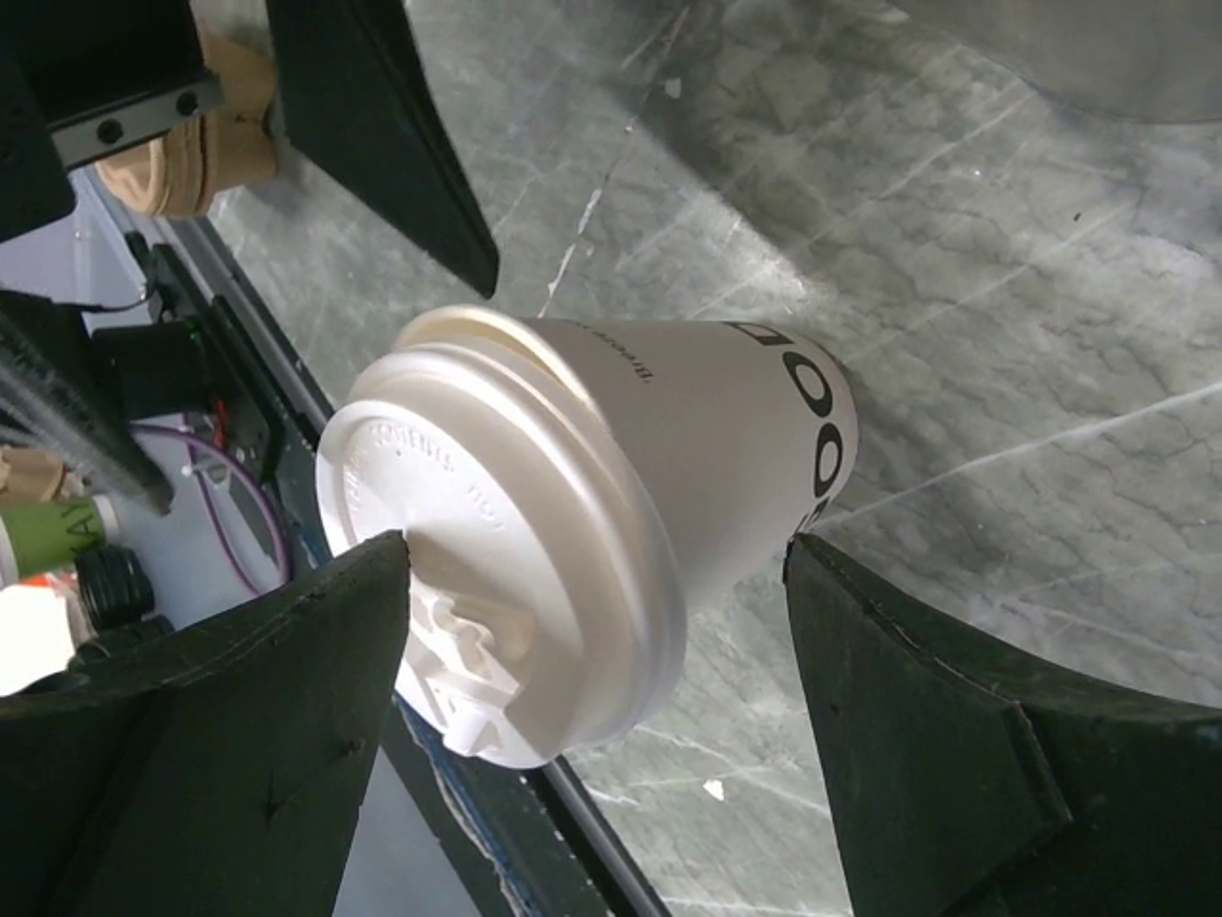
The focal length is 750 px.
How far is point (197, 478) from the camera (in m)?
0.590
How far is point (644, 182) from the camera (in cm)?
24.4
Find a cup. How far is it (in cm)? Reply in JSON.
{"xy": [709, 459], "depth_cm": 14.6}
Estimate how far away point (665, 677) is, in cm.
13.2
